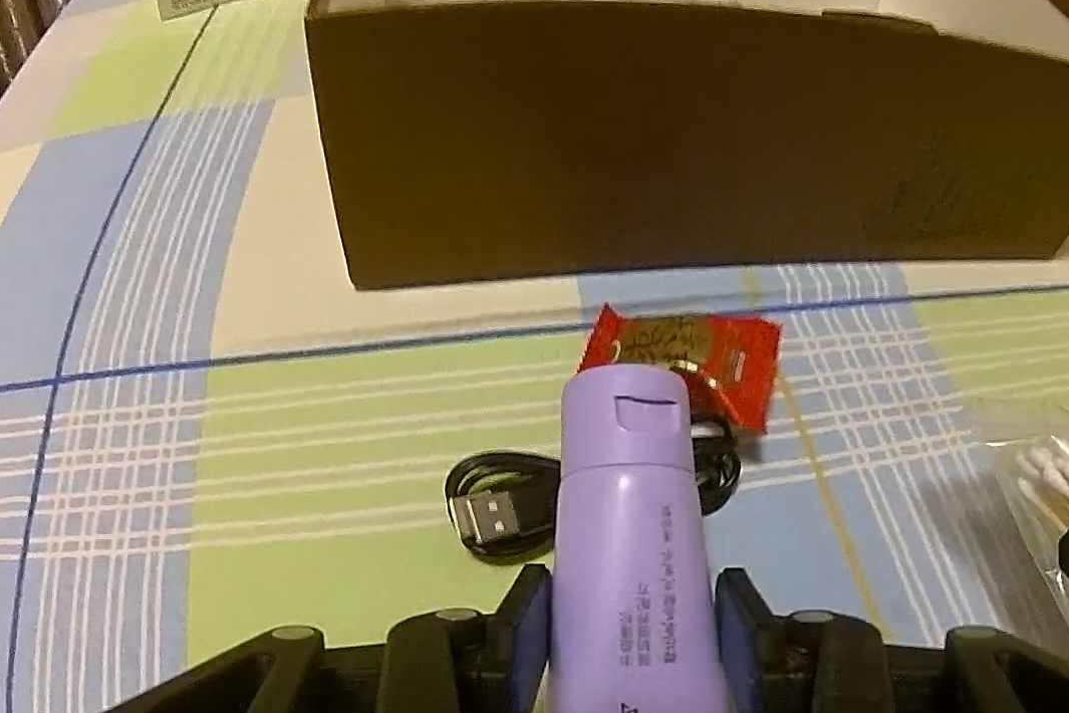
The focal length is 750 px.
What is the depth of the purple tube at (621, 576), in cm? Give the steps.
Real span ≈ 3.0 cm
Opposite edges: (553, 576), (710, 576)
Span in pixels = 710 - 553 = 157 px
Depth = focal length * real span / span in pixels = 750 * 3.0 / 157 = 14.3 cm
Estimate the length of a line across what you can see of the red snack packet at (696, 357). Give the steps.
Real span ≈ 7.0 cm
Opposite edges: (595, 324), (774, 384)
Span in pixels = sqrt((774 - 595)^2 + (384 - 324)^2) = 189 px
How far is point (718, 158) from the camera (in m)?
0.258
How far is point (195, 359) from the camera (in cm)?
25.2
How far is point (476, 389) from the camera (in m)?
0.263
